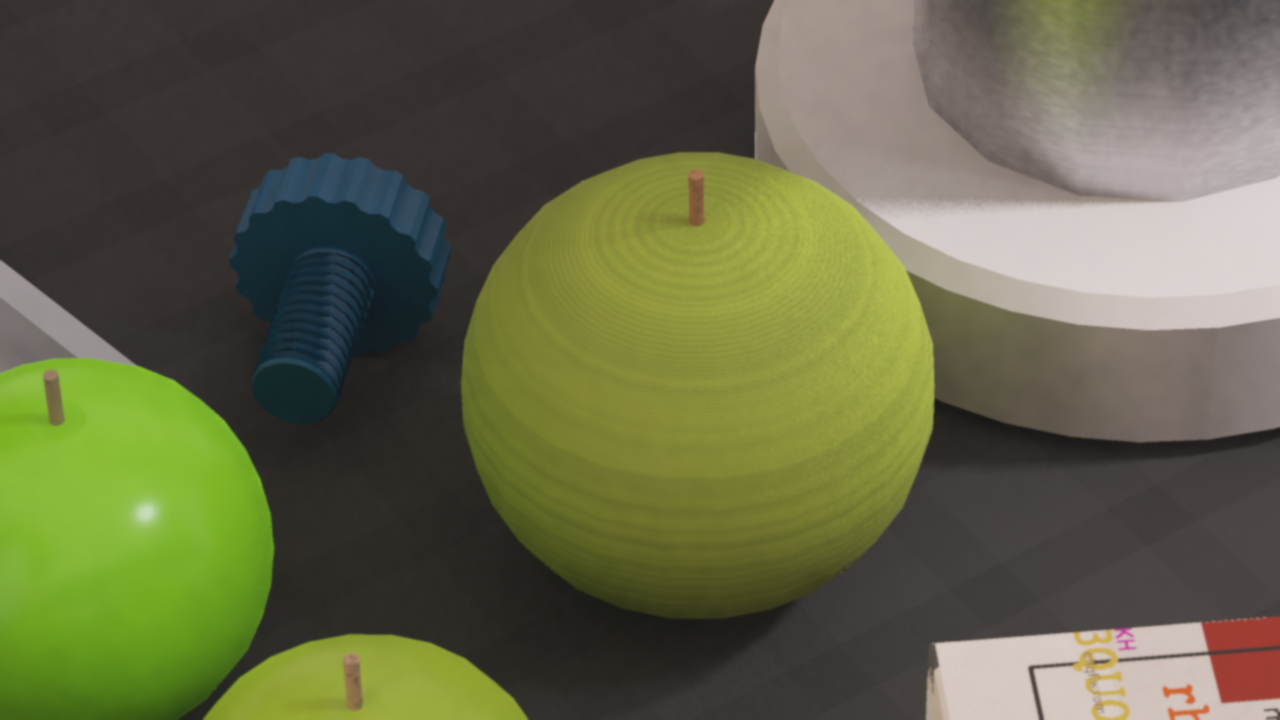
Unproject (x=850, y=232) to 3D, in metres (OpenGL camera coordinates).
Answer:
(0.035, 0.021, -0.756)

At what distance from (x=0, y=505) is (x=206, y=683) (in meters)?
0.047

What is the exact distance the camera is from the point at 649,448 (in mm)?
735

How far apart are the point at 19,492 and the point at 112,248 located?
0.137 m

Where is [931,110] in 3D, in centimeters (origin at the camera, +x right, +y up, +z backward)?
(5.3, 4.5, -82.8)

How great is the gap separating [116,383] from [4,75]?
16.7 centimetres

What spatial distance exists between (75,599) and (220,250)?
0.145m

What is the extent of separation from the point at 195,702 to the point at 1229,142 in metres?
0.208

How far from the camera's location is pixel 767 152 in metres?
0.835

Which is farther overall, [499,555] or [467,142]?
[467,142]

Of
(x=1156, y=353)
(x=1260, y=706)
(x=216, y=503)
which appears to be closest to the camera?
(x=1260, y=706)

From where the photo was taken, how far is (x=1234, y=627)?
2.248 feet

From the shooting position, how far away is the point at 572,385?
2.424ft

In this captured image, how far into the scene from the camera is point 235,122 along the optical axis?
88.3 cm

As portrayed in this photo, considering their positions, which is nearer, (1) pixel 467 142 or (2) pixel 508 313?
(2) pixel 508 313

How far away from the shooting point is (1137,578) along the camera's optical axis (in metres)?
0.790

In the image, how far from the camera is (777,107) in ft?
2.729

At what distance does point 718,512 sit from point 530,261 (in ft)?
0.176

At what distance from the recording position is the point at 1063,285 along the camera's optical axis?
31.22 inches

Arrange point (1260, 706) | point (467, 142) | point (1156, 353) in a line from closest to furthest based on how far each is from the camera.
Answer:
point (1260, 706)
point (1156, 353)
point (467, 142)

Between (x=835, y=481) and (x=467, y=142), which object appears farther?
(x=467, y=142)

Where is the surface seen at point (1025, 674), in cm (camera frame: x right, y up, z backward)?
(5.7, -4.7, -67.9)

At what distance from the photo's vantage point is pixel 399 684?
69.8 centimetres
